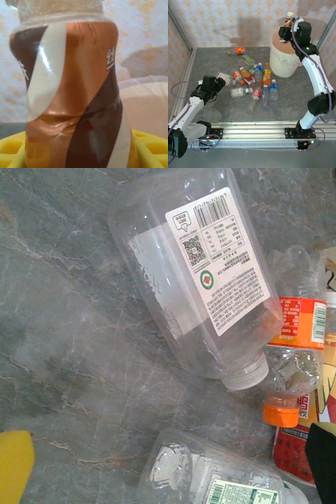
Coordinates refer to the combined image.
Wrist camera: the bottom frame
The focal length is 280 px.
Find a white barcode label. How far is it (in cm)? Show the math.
Position in the image: (231, 269)
Edges: (196, 200), (245, 314)
Apparent size = √((245 − 196)² + (314 − 200)²) = 124 px
True size ≈ 8.3 cm
Distance from the camera = focal length × true size ÷ apparent size = 280 × 8.3 ÷ 124 = 18.7 cm
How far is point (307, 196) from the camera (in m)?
0.324
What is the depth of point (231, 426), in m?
0.262
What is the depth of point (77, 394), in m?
0.189
